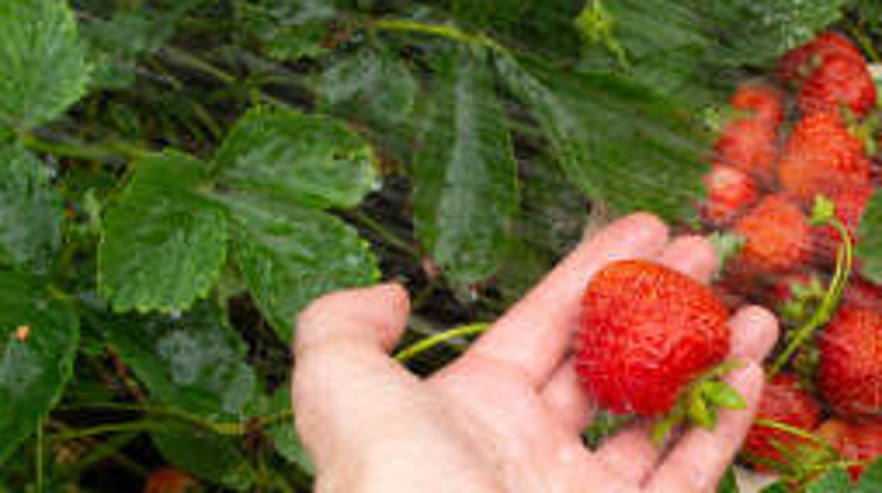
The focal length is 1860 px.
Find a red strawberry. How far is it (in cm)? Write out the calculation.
Pixel: (647, 338)
Edges: (595, 400), (692, 279)
Span in the image = √((692 − 595)² + (400 − 279)²) = 155 px
Physical span ≈ 4.0 cm
Depth = focal length × physical span ÷ span in the image = 1860 × 4.0 ÷ 155 = 48.0 cm
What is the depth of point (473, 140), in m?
0.536
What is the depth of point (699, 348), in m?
0.480
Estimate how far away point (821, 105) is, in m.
0.580
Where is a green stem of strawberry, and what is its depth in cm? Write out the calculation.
Pixel: (831, 289)
Edges: (776, 373), (842, 223)
Span in the image = √((842 − 776)² + (373 − 223)²) = 164 px
Physical span ≈ 4.7 cm
Depth = focal length × physical span ÷ span in the image = 1860 × 4.7 ÷ 164 = 53.3 cm
